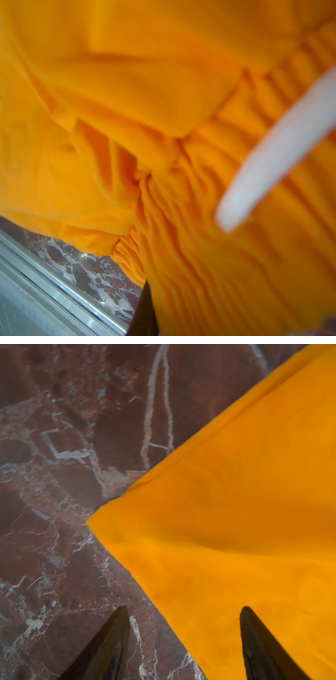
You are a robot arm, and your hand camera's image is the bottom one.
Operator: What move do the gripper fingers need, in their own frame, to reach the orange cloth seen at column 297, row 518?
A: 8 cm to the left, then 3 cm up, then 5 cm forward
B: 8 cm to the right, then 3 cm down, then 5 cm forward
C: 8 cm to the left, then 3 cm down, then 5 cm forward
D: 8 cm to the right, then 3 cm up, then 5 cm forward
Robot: D
